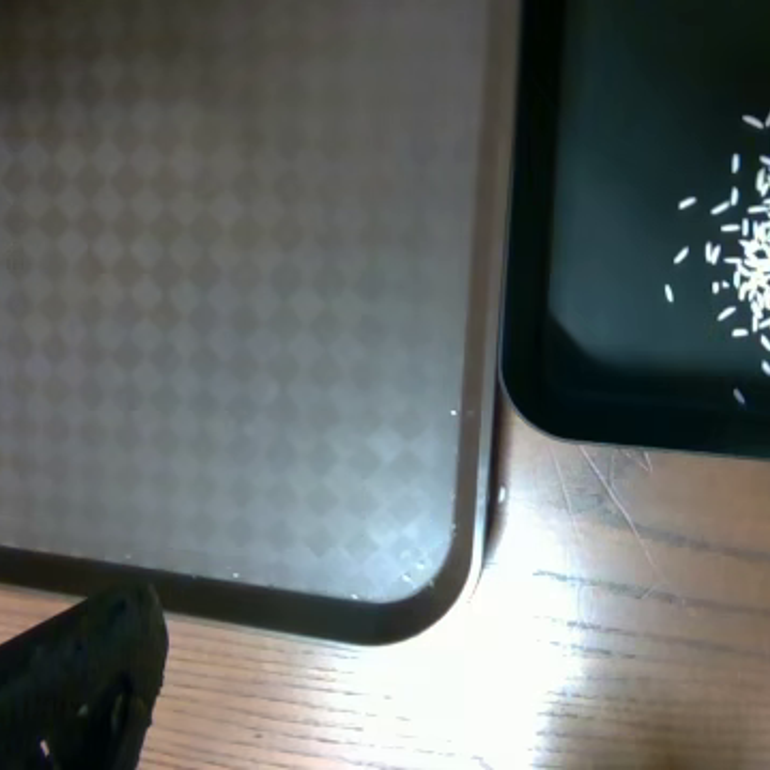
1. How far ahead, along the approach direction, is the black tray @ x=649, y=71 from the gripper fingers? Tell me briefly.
That'd be 192mm.
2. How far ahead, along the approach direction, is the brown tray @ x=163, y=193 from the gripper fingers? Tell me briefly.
That'd be 212mm.
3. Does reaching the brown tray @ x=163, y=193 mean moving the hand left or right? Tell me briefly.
For the brown tray @ x=163, y=193, it's left.
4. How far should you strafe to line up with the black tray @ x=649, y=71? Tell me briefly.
About 53mm right.
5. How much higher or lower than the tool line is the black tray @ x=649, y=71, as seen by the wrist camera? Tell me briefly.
70mm up in the wrist view.
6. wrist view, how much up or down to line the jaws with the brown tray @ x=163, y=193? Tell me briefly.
Roughly 25mm up.
